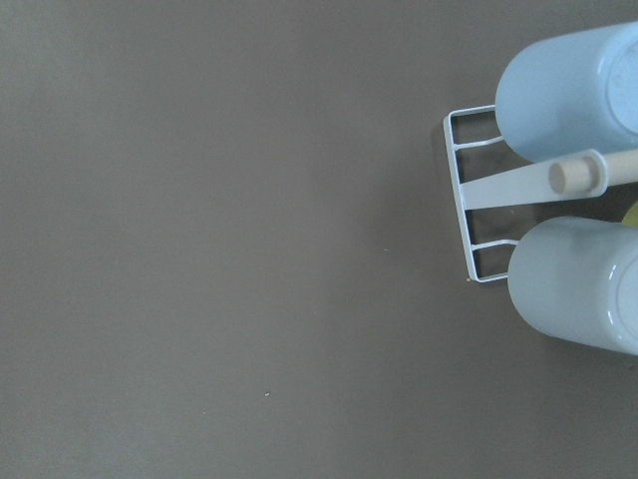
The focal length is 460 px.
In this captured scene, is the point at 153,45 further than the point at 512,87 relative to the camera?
Yes

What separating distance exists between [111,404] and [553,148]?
357mm

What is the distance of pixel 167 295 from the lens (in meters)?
0.361

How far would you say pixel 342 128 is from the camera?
0.361 metres

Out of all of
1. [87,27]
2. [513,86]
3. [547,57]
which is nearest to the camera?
[547,57]

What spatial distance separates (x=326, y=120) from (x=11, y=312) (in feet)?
0.941

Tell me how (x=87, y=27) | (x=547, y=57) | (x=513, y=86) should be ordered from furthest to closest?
1. (x=87, y=27)
2. (x=513, y=86)
3. (x=547, y=57)

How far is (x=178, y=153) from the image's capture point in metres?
0.359

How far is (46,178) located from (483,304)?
355mm

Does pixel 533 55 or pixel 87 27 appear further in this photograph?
pixel 87 27

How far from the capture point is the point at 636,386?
1.216ft

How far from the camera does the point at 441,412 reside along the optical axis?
368 mm

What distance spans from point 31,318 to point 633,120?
0.412 meters

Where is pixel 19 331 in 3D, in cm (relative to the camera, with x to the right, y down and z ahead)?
(-23.3, 7.0, 35.9)

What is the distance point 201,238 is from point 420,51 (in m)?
0.223

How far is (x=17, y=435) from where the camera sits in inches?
14.21

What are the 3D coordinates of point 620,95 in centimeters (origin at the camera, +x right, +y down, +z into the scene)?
(13.4, -6.6, 20.6)

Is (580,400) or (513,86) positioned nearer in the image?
(513,86)

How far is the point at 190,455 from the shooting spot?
364mm

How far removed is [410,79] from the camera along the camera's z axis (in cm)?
36.1

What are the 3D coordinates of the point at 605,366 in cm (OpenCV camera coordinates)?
(22.9, 10.0, 37.0)

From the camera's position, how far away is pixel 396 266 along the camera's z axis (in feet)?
1.196

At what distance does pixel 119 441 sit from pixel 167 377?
0.063 m
